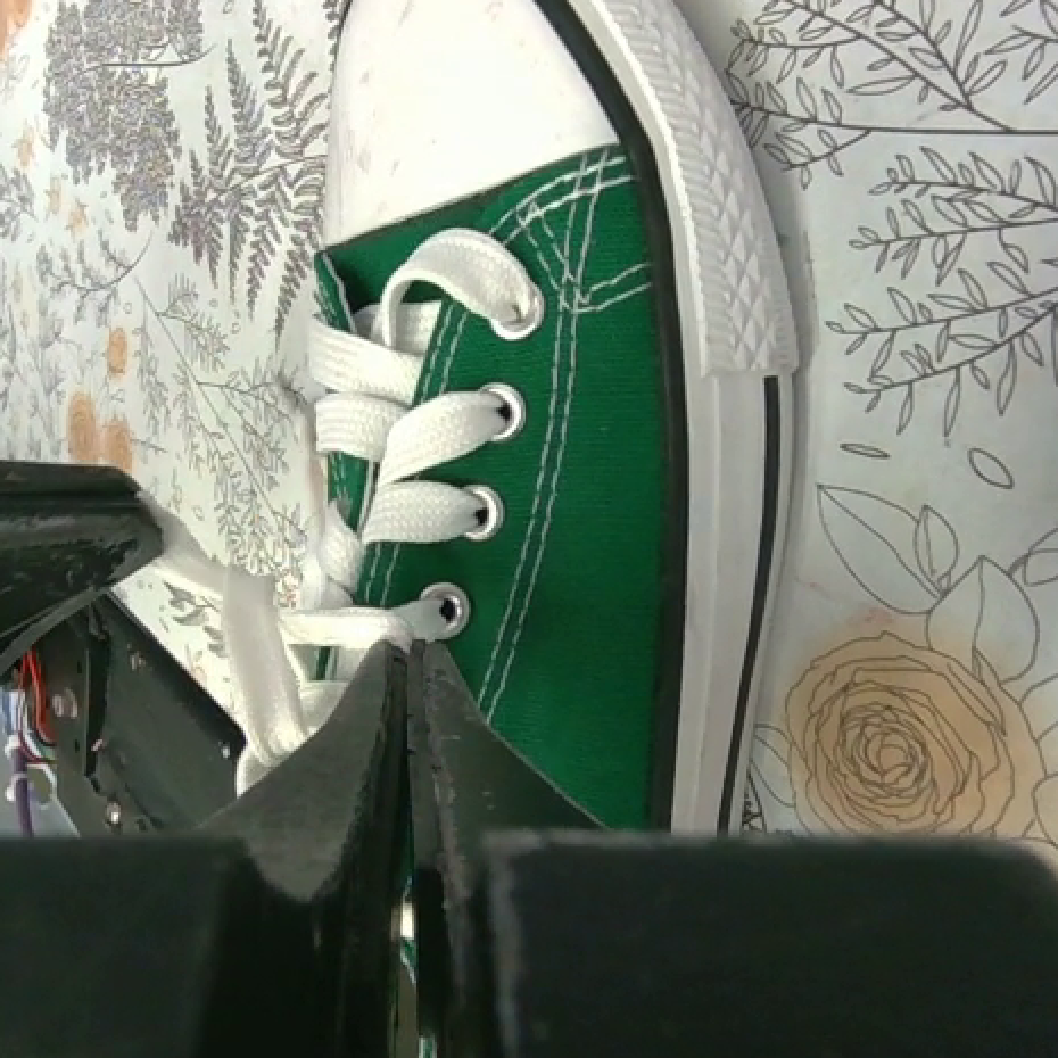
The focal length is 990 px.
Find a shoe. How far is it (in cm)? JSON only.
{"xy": [556, 351], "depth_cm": 15.6}
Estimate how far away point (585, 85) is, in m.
0.150
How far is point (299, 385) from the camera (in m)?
0.283
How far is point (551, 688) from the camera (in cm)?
16.3
